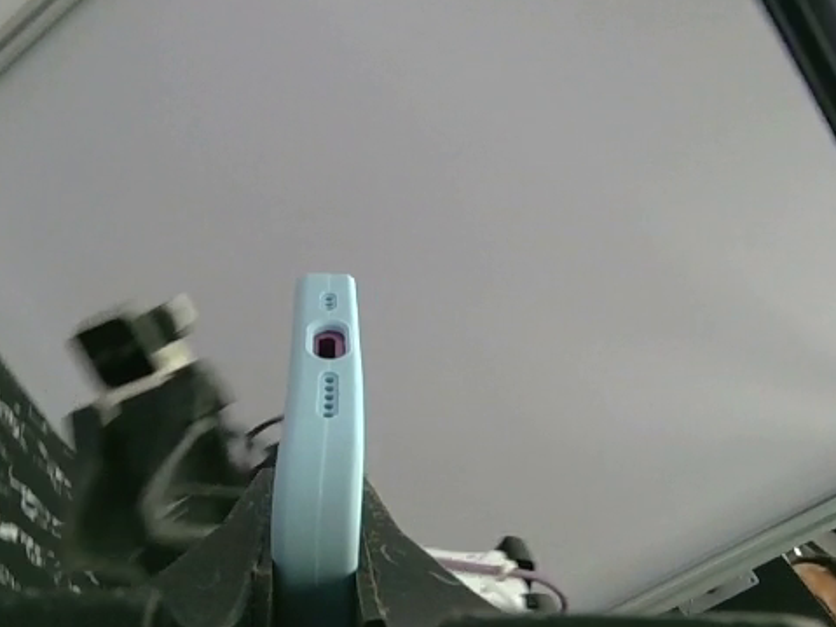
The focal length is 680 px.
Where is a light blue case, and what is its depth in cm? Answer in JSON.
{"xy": [320, 463], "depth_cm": 9.4}
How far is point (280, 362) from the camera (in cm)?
87.8
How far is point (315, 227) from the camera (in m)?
0.83
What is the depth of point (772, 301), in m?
0.78
